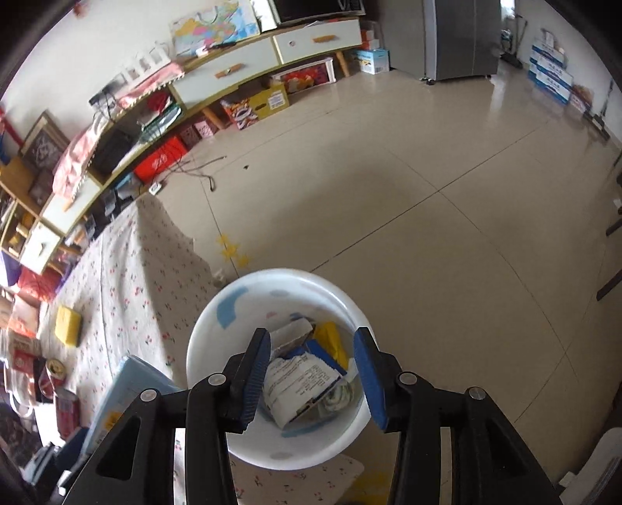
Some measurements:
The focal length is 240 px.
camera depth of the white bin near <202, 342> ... 9 inches
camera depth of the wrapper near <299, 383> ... 11 inches
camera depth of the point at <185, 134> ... 36 inches
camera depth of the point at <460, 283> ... 19 inches
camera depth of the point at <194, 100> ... 29 inches
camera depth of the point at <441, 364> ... 17 inches
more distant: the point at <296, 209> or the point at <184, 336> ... the point at <296, 209>
